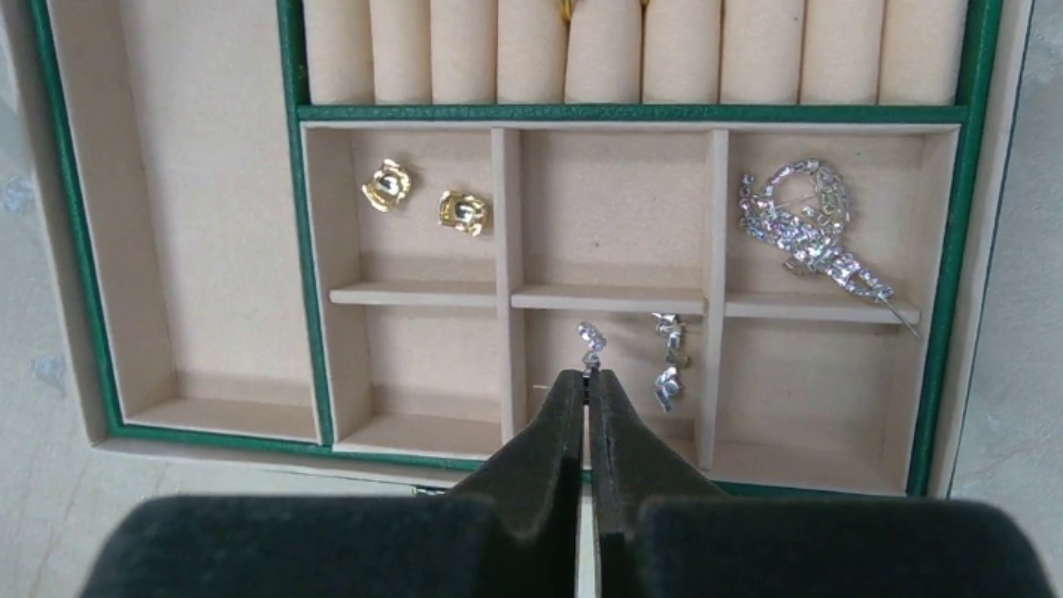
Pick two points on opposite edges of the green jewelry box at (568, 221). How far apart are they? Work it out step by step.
Real size: about 22.2 cm
Opposite edges: (45, 221), (993, 221)
Size in pixels = 993 - 45 = 948 px
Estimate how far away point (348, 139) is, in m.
0.159
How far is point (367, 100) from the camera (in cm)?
14.9
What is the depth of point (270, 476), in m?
0.247
